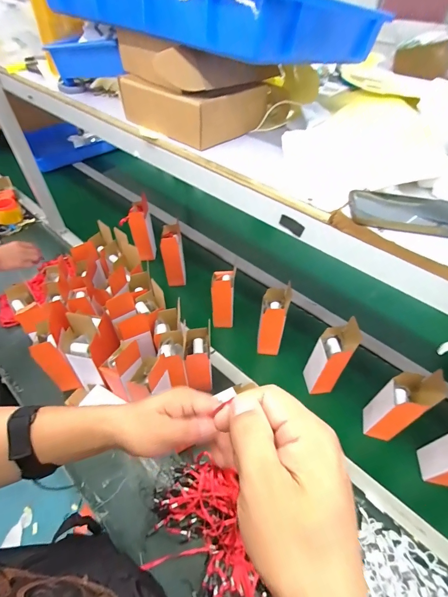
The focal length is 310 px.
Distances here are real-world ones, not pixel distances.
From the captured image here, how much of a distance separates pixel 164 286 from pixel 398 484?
3.157ft

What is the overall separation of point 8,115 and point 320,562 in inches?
55.49

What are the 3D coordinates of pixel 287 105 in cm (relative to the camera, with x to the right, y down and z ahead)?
(11.2, -34.2, 55.7)

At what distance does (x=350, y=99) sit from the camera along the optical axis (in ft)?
1.567

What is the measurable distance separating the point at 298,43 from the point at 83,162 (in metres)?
1.602

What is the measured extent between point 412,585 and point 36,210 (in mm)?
1654

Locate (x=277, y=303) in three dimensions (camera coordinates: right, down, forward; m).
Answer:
(0.135, 0.013, 0.789)

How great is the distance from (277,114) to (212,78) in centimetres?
14.3

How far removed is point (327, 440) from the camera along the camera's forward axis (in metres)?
0.182

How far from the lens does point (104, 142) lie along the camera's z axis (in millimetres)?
1666

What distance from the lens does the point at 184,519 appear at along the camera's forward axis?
0.627m

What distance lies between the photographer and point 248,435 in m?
0.184

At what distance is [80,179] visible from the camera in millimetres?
1623

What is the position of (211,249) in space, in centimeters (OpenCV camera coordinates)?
(-4.6, -18.5, 118.4)

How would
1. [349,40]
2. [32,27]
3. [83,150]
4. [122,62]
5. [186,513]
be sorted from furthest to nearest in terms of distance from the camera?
[83,150], [32,27], [186,513], [122,62], [349,40]

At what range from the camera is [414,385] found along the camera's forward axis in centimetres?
65.5

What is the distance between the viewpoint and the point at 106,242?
90.6cm

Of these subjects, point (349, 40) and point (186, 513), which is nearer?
point (349, 40)

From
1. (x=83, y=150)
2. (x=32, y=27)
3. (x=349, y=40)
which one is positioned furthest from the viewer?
(x=83, y=150)

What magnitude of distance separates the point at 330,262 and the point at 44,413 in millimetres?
1032

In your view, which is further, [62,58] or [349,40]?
[62,58]

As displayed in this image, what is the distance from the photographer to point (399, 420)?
2.144 feet

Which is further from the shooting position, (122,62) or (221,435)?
(122,62)
